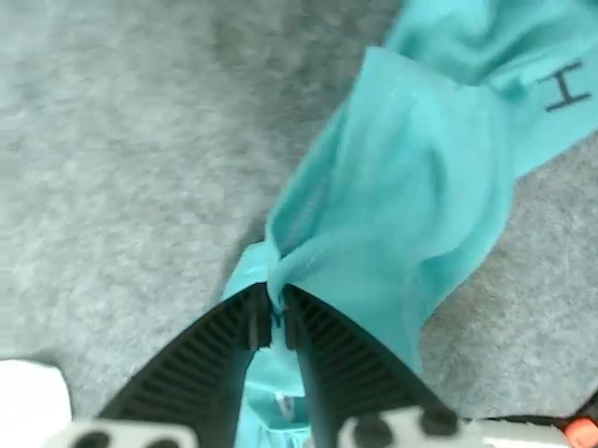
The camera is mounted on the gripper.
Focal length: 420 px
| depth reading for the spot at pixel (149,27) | 19 cm. |
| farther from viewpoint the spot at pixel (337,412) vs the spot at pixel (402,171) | The spot at pixel (402,171). |
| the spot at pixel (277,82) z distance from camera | 20 cm. |
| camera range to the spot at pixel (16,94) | 21 cm. |
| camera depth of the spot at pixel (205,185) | 21 cm. |
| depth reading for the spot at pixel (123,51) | 20 cm. |
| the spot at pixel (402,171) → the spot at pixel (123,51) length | 14 cm. |
